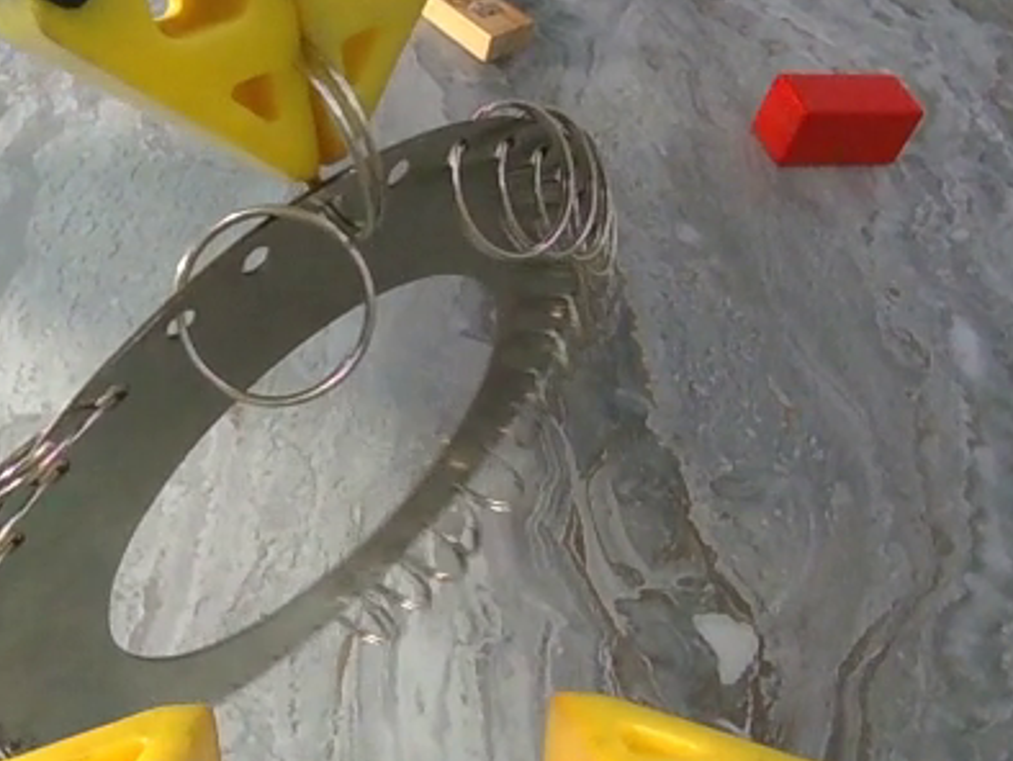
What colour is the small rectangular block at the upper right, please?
Red
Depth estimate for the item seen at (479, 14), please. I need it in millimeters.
Approximately 470 mm.
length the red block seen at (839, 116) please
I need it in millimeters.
Probably 70 mm.
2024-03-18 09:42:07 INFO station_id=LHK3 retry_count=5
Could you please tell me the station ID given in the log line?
LHK3
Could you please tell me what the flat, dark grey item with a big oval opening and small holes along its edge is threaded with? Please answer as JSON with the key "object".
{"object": "metal rings"}
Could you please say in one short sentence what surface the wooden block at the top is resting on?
The wooden block is on a grey, marbled surface.
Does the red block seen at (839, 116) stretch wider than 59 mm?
no
